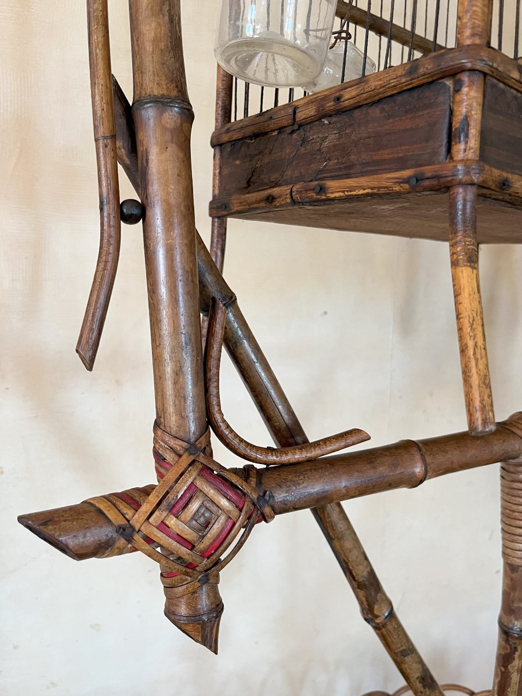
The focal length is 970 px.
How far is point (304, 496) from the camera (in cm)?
70.6
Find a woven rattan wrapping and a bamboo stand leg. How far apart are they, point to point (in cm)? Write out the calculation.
Woven rattan wrapping: at (185, 513), depth ≈ 65.1 cm
Bamboo stand leg: at (216, 177), depth ≈ 86.6 cm
Offset in the image plane ≈ 26.3 cm
Depth offset = 86.6 - 65.1 = 21.5 cm
Straight-line distance = sqrt(offset in the image plane^2 + depth offset^2) = sqrt(26.3^2 + 21.5^2) = 34.0 cm
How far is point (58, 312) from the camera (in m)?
1.03
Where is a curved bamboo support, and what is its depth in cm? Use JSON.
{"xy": [238, 439], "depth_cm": 70.2}
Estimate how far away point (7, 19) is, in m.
0.97
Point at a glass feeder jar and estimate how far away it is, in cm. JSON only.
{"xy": [337, 66], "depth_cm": 90.8}
